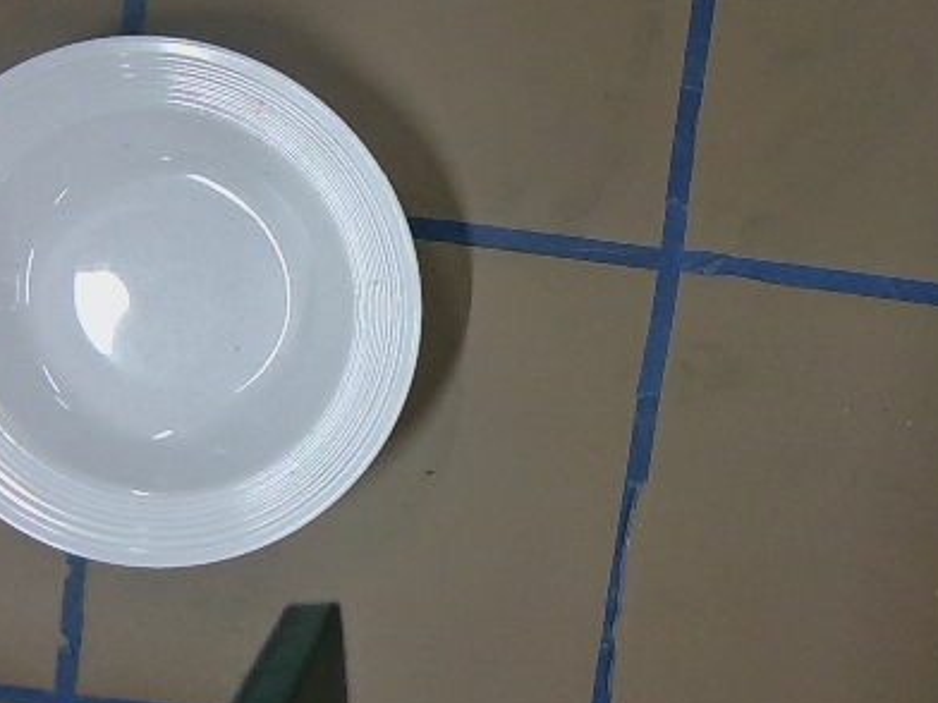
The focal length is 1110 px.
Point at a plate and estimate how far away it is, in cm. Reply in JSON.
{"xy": [149, 266], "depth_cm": 48.3}
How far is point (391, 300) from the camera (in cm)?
46.6
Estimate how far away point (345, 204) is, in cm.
46.1
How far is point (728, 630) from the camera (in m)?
0.511
